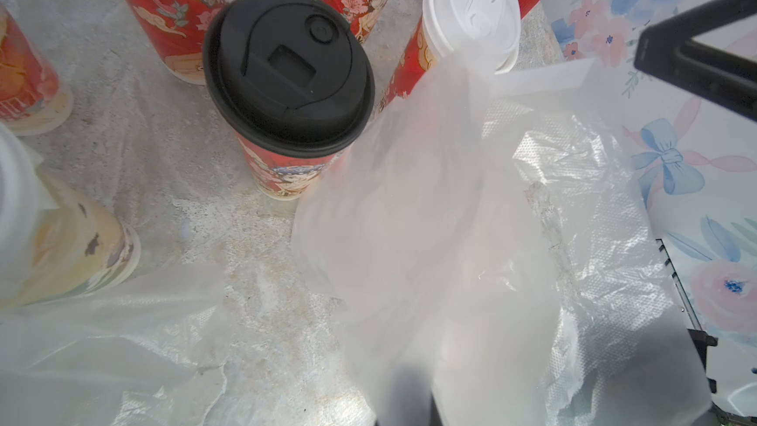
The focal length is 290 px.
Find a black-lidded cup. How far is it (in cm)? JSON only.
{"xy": [286, 63], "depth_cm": 14.8}
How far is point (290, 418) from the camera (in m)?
0.27
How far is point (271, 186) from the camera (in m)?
0.26
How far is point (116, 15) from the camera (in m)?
0.27
